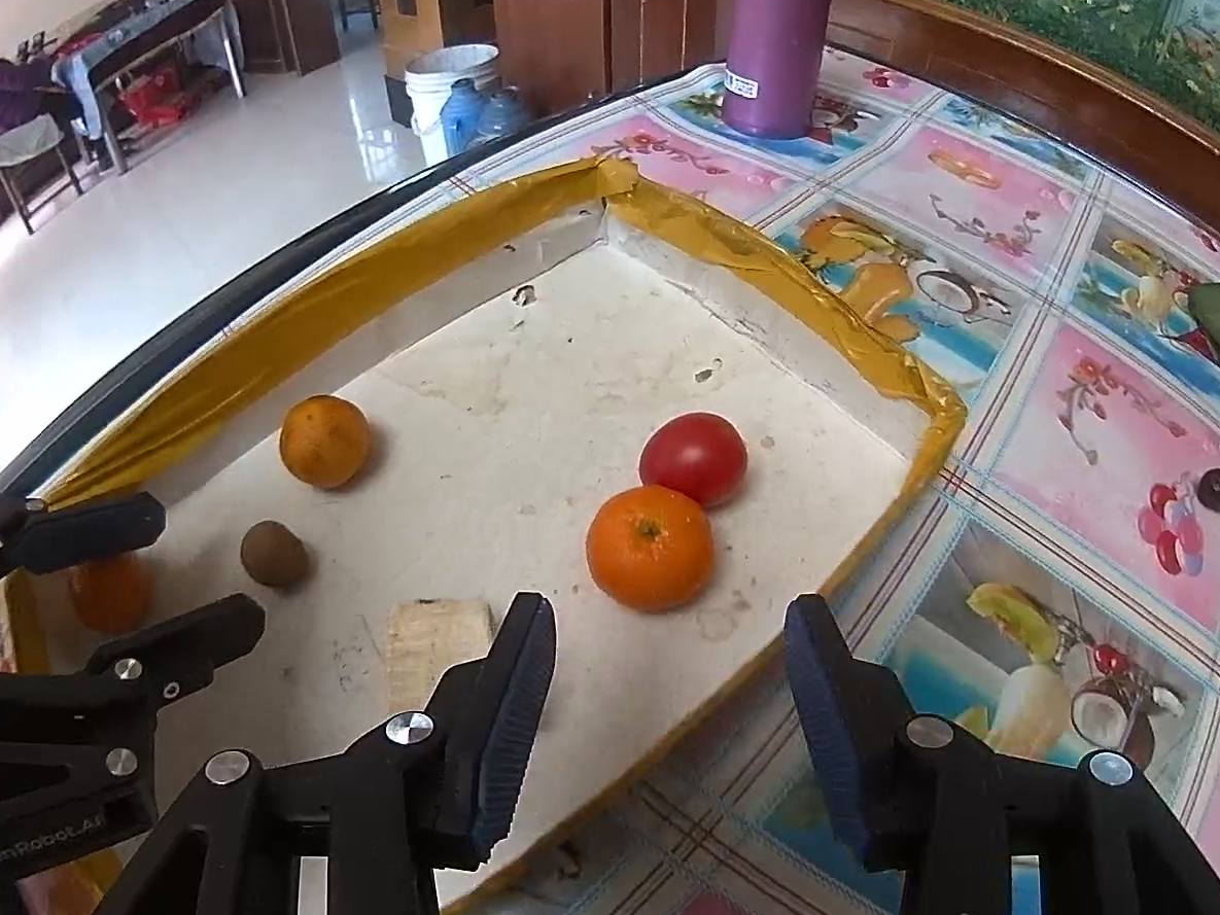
<question>Which fits the blank to make this false, closer to or farther from: 'the purple flask is ___ the camera than the orange @ (647, 536)'?</question>
<answer>closer to</answer>
<question>With a depth crop keeping only points farther than some threshold, which of the orange @ (647, 536) or the purple flask could be kept while the other is removed?</question>
<answer>the purple flask</answer>
<question>If the photo is rotated 90 degrees clockwise, which ends up farther left: the purple flask or the orange @ (647, 536)?</question>
<answer>the orange</answer>
